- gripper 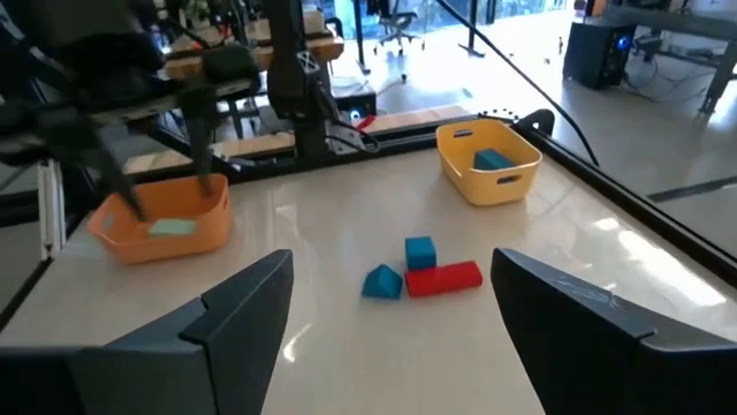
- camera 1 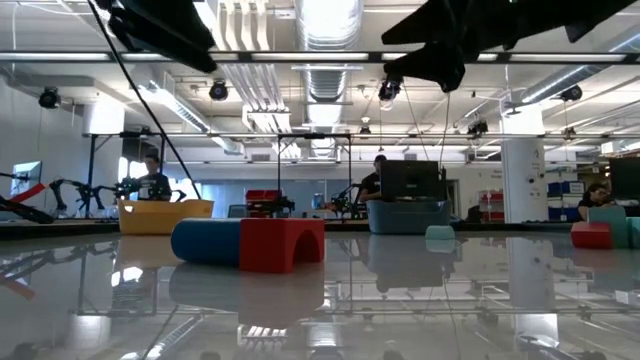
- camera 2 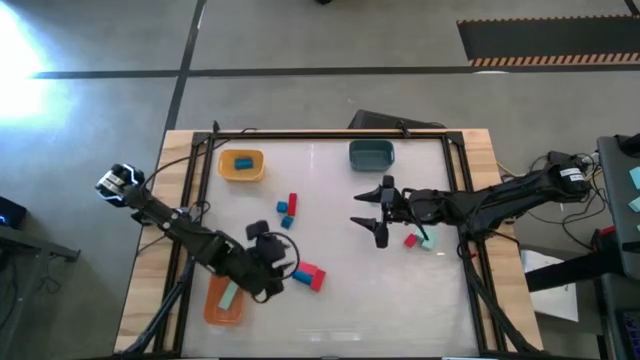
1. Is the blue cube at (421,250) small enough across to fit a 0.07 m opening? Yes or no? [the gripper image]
yes
